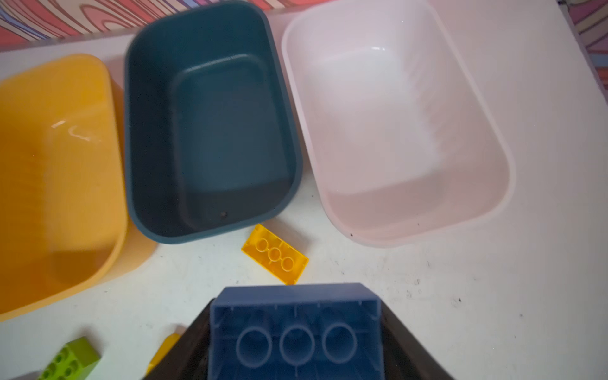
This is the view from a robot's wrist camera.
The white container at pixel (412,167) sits 24.4 cm from the camera.
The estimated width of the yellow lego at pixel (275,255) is 3.1 cm.
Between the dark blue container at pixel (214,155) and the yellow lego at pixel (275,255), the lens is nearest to the yellow lego.
